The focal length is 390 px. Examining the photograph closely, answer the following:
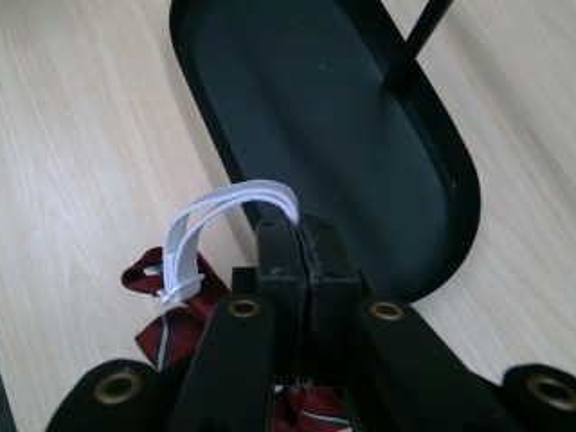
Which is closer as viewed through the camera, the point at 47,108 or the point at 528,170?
the point at 47,108

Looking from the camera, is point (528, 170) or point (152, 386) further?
point (528, 170)

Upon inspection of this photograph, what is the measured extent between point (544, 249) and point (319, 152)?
17.6 centimetres

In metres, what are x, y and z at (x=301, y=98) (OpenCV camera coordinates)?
(0.010, -0.091, 0.304)

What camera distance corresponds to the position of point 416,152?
30.1cm

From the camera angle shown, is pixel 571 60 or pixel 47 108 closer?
pixel 47 108

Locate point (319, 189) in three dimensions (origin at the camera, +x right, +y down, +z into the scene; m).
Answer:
(0.022, -0.019, 0.290)

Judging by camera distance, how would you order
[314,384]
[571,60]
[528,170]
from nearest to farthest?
1. [314,384]
2. [528,170]
3. [571,60]

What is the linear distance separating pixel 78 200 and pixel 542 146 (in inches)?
13.87

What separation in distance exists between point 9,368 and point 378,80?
33.8cm

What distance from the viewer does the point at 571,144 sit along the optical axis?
1.040 ft

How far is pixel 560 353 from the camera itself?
28.3 cm

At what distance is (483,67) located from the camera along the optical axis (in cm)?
32.5

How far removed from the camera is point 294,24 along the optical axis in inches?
12.51

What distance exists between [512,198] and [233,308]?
0.293 metres

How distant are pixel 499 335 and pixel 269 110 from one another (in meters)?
0.229

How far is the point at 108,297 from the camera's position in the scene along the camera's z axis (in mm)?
263

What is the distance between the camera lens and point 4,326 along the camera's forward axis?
25.2cm

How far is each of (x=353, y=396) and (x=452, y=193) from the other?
0.253 meters

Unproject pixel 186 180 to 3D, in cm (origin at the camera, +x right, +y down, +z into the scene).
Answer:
(-7.6, -2.6, 28.6)

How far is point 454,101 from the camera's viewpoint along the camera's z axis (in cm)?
31.7

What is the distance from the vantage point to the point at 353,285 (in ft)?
0.249

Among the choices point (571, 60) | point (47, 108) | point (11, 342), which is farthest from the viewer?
point (571, 60)
